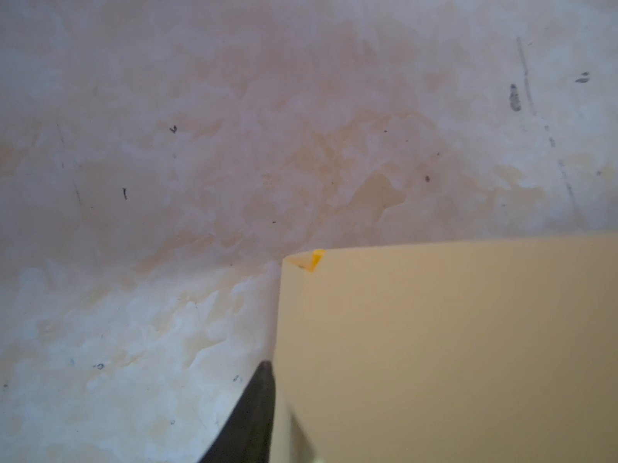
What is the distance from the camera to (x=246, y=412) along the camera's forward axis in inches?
2.82

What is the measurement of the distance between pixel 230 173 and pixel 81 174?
87 millimetres

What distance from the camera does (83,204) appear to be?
156 millimetres

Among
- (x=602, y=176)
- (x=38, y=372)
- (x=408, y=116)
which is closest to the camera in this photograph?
(x=38, y=372)

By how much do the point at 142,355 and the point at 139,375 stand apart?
1.0 cm

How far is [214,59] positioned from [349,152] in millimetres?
109

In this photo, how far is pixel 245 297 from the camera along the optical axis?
167 mm

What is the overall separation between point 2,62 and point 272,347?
229 mm

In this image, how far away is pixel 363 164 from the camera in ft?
0.615

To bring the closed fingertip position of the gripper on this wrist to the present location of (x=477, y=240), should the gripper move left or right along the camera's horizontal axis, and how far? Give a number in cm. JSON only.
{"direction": "right", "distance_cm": 12.8}

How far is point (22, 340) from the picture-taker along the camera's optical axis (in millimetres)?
146

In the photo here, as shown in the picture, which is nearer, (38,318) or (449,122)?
(38,318)

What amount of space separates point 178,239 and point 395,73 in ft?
0.627

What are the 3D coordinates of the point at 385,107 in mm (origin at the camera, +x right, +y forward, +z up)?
(57, 194, 86)

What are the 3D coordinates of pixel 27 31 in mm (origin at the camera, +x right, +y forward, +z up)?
(-172, 158, 114)

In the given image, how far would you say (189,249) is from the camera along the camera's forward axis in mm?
164

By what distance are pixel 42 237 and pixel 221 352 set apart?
0.121 m

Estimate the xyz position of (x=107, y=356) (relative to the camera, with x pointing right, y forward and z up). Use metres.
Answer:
(-0.117, 0.152, -0.068)

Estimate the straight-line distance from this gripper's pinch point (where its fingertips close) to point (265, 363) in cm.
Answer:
6.0

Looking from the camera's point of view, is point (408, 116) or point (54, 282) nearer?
point (54, 282)

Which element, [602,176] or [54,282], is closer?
[54,282]

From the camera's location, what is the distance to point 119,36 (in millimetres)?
167

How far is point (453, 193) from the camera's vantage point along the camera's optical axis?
0.198 m

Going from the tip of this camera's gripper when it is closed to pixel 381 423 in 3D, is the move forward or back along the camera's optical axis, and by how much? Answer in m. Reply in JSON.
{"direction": "back", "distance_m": 0.035}

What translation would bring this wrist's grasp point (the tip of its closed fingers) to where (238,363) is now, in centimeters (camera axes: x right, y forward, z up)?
(-4.3, 6.9, -2.7)

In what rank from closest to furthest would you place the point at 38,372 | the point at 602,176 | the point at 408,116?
the point at 38,372, the point at 408,116, the point at 602,176

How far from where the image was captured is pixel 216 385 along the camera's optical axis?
6.32 inches
